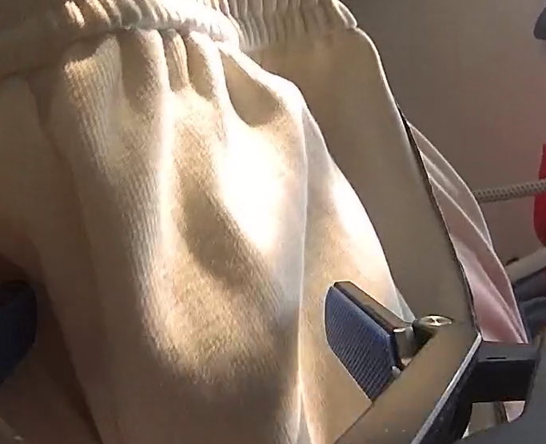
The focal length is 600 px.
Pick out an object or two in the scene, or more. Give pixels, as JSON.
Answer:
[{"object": "cream trousers", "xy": [178, 167]}]

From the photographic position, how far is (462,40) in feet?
4.874

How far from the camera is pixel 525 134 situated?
145.0 centimetres

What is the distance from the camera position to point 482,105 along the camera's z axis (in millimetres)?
1487

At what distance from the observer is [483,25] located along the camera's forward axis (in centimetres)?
145.4

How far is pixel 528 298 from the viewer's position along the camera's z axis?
1.328 m
